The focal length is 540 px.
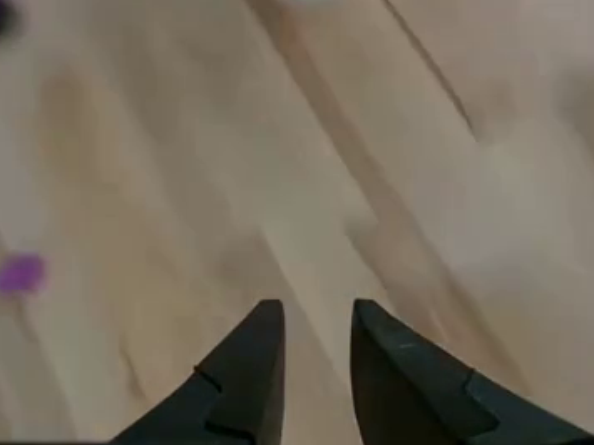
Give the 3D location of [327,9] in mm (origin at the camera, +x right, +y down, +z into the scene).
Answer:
(12, -82, 213)

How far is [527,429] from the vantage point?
0.200 feet

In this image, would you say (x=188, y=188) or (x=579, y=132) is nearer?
(x=579, y=132)

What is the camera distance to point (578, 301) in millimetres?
173

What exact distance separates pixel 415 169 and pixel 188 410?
150mm

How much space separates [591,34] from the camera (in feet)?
0.578

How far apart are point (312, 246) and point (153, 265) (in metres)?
0.077

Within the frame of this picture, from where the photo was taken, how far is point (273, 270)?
216 mm

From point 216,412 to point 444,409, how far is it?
0.090 ft

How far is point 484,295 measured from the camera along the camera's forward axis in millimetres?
184

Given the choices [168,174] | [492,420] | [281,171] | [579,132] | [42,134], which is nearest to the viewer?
[492,420]

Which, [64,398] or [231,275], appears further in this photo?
[64,398]

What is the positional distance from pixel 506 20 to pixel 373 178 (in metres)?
0.068

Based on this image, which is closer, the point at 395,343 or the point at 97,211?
the point at 395,343

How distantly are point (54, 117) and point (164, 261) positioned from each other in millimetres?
100

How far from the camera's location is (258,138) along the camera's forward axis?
0.731 feet

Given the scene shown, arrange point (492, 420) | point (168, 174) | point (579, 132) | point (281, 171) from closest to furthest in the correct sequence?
point (492, 420), point (579, 132), point (281, 171), point (168, 174)

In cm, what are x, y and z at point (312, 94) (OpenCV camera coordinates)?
(0.6, -5.0, 21.4)

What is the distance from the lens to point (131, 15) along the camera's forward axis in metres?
0.253

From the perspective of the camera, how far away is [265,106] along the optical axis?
222 mm

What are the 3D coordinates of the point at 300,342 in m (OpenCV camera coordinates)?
(0.001, 0.046, 0.210)

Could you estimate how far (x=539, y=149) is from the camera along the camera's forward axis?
180mm

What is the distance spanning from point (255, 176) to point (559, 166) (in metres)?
0.111
